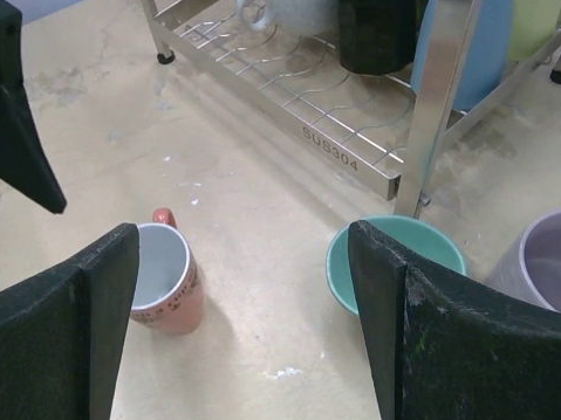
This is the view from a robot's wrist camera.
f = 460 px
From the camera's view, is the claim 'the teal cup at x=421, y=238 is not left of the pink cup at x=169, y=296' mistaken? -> No
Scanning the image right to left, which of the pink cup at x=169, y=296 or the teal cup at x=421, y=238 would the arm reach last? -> The pink cup
